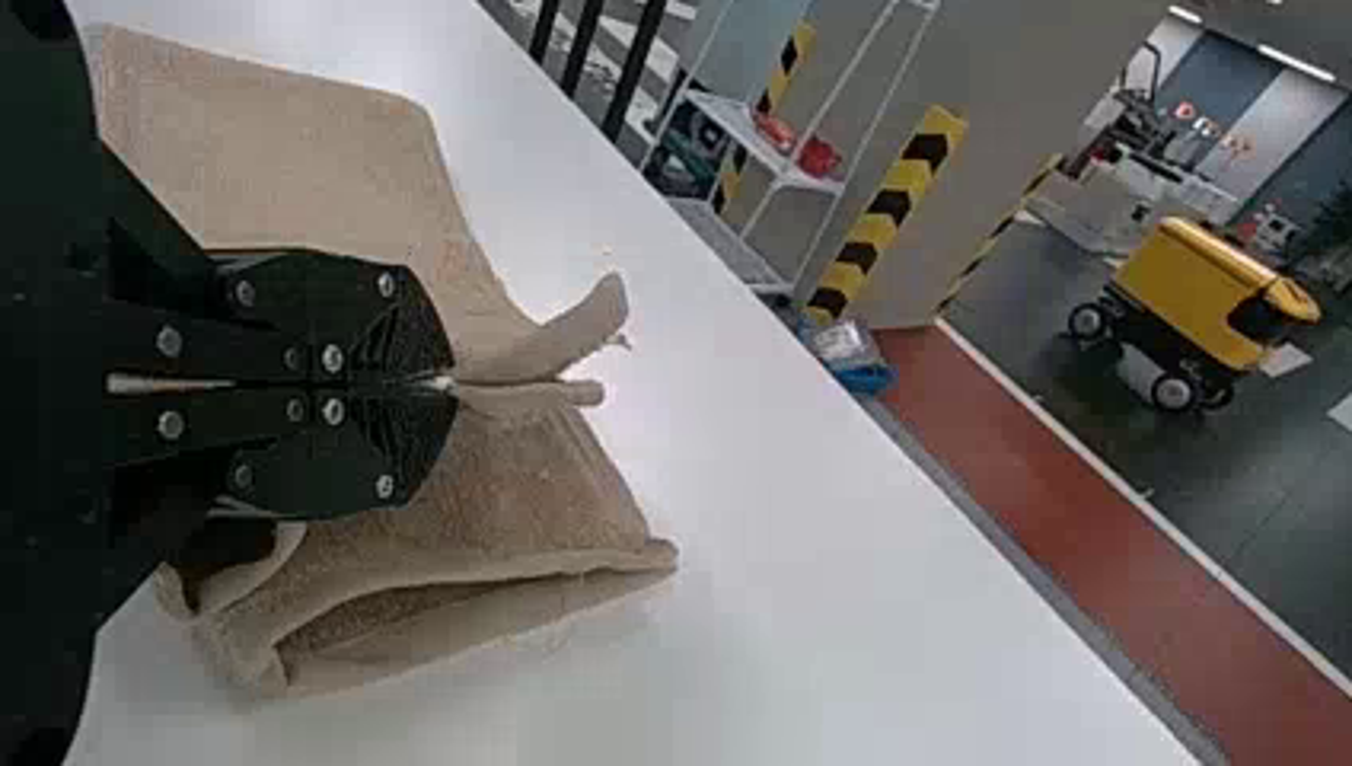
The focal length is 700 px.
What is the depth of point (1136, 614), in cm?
193.2
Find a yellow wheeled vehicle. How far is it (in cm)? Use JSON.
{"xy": [1197, 295], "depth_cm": 323.2}
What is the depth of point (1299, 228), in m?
8.76
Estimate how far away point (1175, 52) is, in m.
8.78
